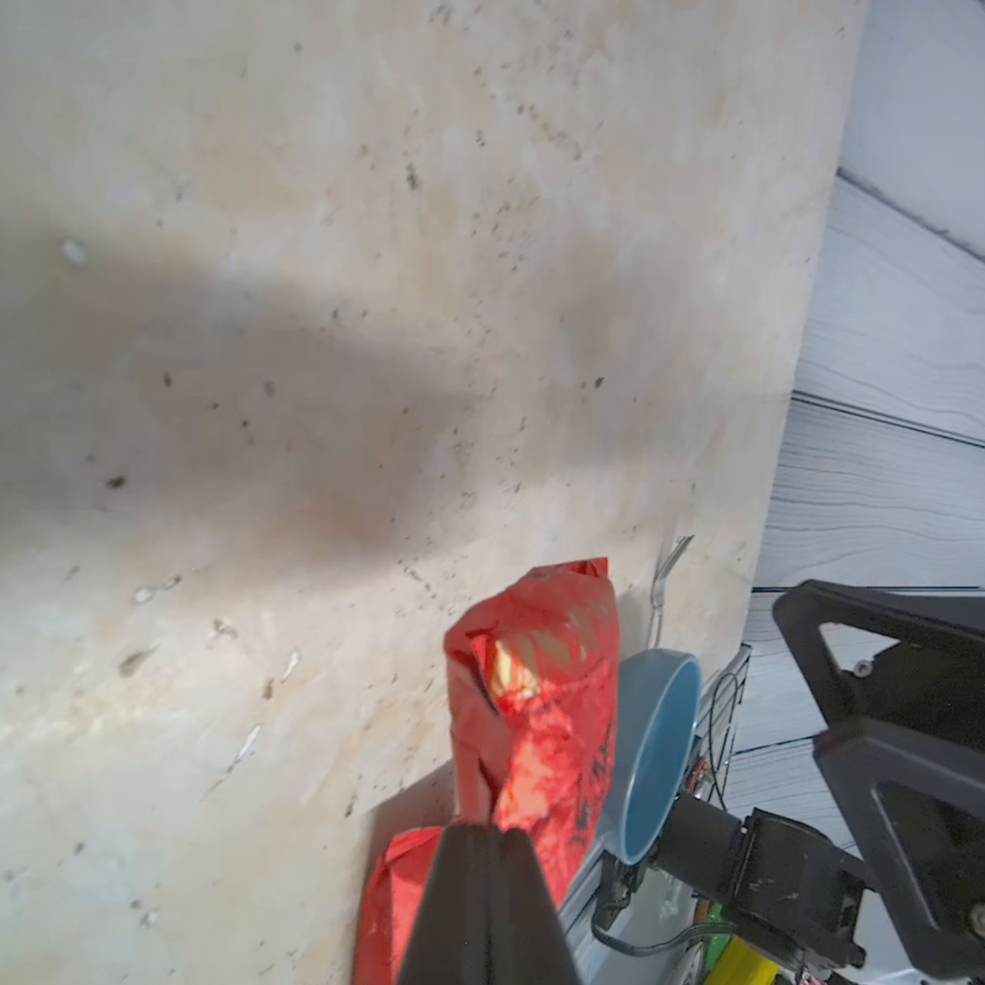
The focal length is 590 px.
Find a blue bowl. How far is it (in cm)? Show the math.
Location: (661, 678)
Opposite edges: (635, 862), (664, 650)
Size in pixels = √((664 − 635)² + (862 − 650)²) = 214 px
Real size ≈ 11.8 cm
Distance = focal length × real size ÷ size in pixels = 590 × 11.8 ÷ 214 = 32.5 cm
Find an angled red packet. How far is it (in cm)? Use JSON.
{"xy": [531, 648], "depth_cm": 10.1}
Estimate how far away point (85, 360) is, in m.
0.109
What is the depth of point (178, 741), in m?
0.141
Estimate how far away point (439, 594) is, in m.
0.211
